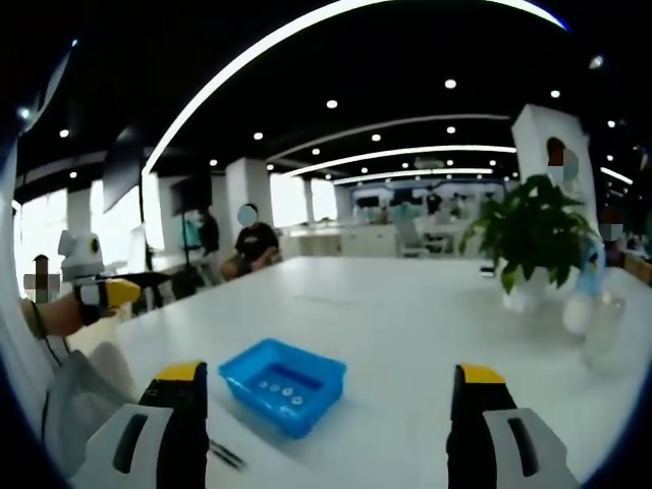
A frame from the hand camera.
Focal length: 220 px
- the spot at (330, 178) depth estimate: 5.17 m
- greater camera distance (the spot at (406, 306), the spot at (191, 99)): the spot at (191, 99)
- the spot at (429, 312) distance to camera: 0.50 m
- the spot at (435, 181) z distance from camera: 4.44 m
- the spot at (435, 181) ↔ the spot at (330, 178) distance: 2.60 m
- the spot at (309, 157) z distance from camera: 4.62 m
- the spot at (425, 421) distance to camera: 0.20 m
